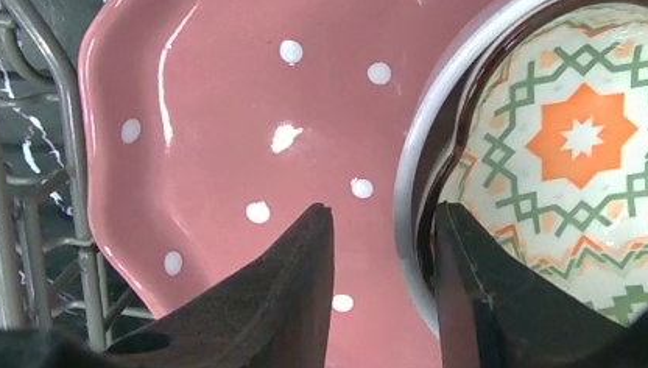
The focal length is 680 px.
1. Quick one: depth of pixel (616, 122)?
Approx. 6 inches
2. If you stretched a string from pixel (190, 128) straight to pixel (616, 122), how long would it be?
Approx. 4 inches
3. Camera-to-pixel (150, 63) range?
Approx. 7 inches
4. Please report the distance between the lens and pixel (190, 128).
Approx. 7 inches
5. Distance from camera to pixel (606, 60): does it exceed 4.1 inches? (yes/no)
Yes
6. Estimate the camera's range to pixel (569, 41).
Approx. 6 inches
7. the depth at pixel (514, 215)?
Approx. 7 inches
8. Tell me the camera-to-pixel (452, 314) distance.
Approx. 4 inches
